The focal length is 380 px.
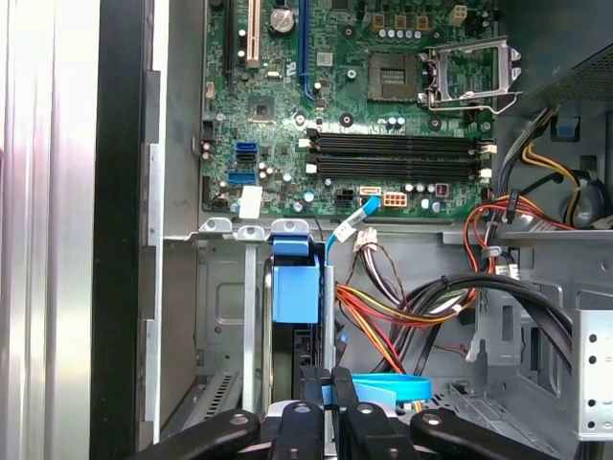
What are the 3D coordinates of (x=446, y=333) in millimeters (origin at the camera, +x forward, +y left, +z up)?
(332, -124, -86)

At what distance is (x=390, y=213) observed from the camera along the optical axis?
317 millimetres

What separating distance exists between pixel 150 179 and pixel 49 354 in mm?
262

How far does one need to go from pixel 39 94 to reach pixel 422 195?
344mm

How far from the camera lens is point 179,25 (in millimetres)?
250

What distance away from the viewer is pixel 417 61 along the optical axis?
31.6 cm

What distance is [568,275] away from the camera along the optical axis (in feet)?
0.75

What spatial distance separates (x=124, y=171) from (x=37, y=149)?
239 mm

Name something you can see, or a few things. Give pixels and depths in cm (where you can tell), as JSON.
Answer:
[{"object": "flat blue cable", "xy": [383, 388]}, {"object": "disk", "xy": [294, 288], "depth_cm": 17.6}]

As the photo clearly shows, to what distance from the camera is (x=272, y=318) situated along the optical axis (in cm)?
17.5

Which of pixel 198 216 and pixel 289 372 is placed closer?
pixel 289 372

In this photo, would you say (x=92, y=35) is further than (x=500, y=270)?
Yes

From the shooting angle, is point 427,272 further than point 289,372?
Yes

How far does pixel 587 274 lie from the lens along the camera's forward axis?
0.698 feet

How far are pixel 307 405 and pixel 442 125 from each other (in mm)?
274

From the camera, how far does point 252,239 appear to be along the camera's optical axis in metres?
0.17

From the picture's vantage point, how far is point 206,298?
0.33 m

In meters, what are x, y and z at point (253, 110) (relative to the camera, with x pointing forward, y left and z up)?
(0.313, 0.044, 0.103)
